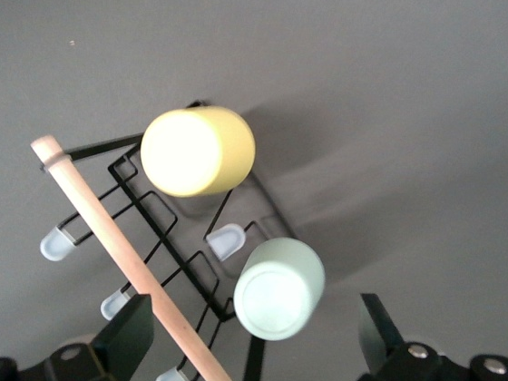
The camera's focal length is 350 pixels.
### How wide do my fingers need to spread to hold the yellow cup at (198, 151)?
It's about 57 mm across.

